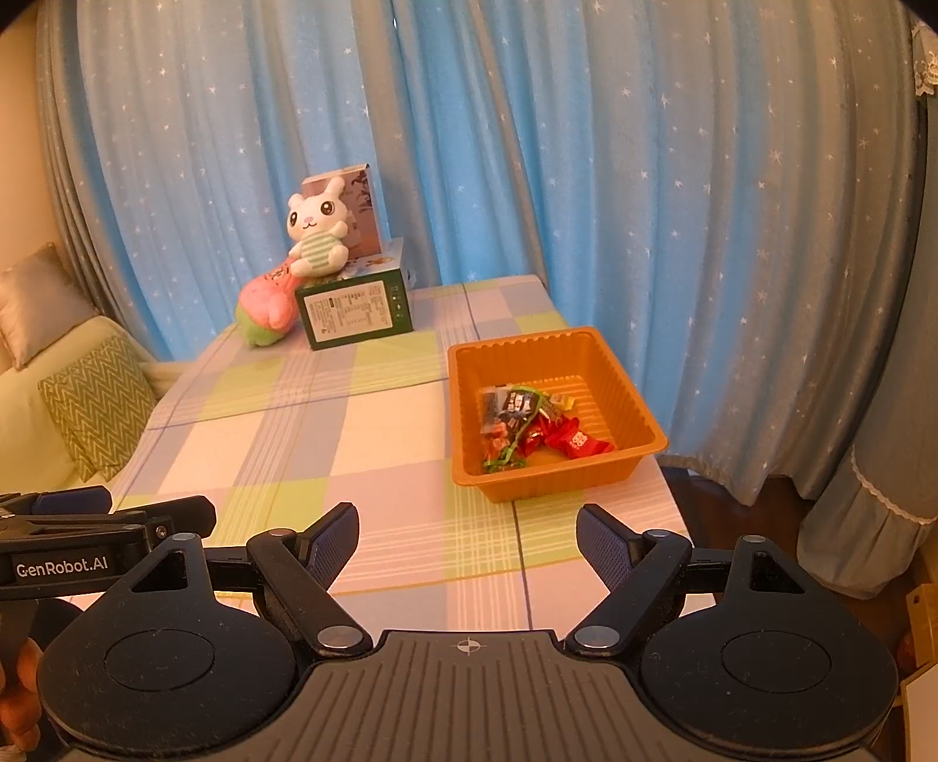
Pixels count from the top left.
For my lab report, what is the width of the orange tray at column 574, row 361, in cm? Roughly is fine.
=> 21cm
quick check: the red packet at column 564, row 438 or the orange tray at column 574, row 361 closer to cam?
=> The red packet
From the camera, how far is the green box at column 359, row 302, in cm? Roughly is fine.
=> 76cm
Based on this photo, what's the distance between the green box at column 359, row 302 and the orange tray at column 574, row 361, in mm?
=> 394mm
